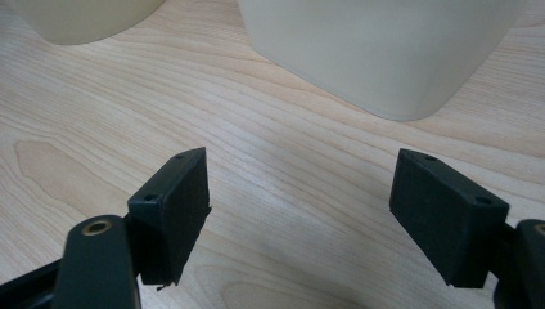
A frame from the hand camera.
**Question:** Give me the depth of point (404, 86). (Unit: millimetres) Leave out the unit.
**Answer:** 130

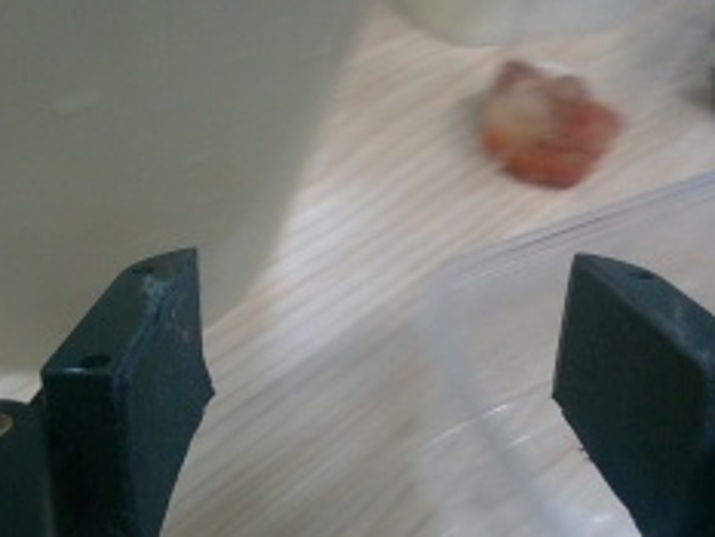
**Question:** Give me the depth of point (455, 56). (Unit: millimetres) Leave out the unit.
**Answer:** 298

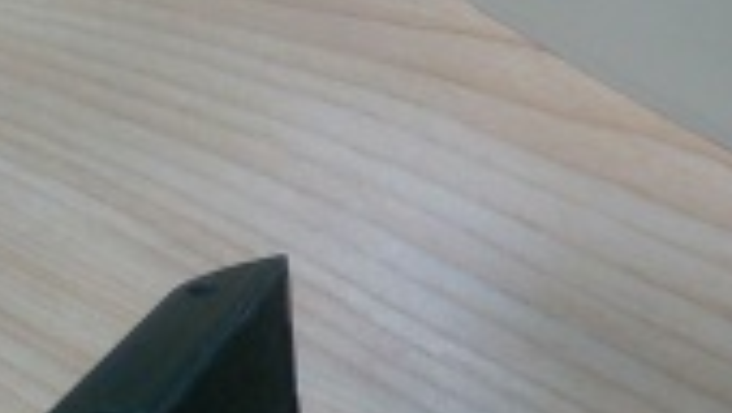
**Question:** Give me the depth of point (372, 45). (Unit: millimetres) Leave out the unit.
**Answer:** 215

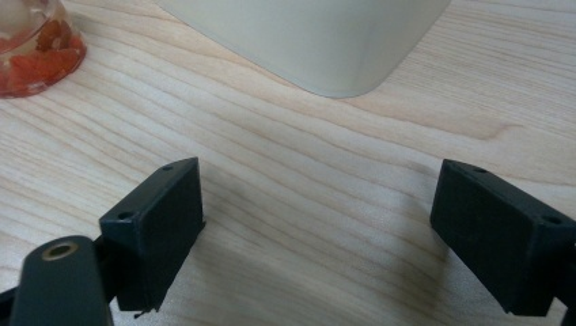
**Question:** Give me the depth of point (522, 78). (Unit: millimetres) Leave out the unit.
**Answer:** 133

